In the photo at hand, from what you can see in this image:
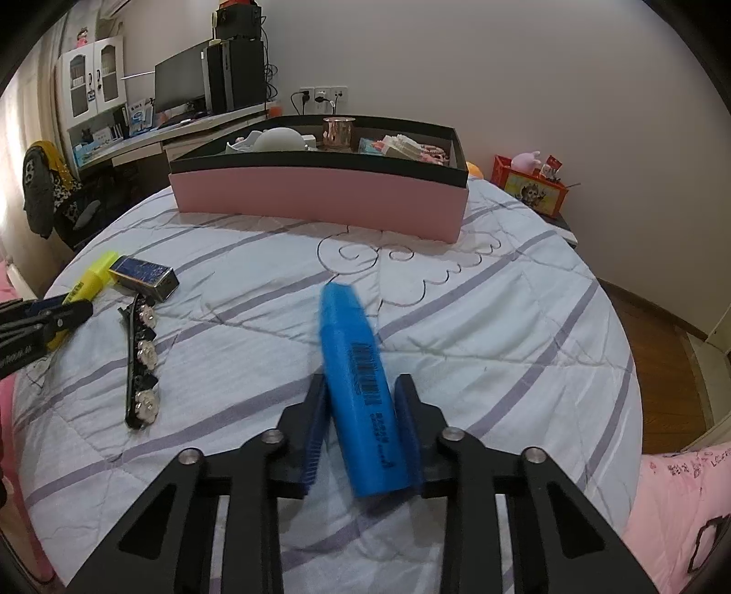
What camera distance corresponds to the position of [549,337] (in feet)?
0.450

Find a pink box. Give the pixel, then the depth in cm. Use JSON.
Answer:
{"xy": [320, 197], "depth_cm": 20.2}

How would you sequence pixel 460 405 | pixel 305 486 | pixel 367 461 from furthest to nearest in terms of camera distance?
pixel 460 405
pixel 367 461
pixel 305 486

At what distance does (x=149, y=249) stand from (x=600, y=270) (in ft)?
6.413

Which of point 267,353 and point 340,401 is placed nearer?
point 340,401

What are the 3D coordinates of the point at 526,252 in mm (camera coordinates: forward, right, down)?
(196, 135, -49)

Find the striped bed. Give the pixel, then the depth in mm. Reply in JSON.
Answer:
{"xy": [457, 320], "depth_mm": 146}

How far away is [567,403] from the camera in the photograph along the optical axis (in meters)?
0.108

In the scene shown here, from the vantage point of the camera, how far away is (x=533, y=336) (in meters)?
0.138

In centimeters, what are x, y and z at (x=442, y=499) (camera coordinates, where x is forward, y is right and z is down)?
(8.5, 3.1, 6.9)

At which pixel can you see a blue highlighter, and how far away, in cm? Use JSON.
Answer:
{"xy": [361, 393], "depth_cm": 10.0}

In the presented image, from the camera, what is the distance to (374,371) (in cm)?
10.7

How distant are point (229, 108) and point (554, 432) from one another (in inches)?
54.69

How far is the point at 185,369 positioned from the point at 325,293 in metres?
0.083

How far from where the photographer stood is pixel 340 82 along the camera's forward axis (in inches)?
38.92

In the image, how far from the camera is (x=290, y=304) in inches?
6.03

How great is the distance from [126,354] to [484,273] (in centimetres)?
23.2

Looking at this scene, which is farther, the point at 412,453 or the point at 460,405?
the point at 460,405

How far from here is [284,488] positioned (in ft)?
0.205

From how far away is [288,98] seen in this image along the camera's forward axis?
108.7cm
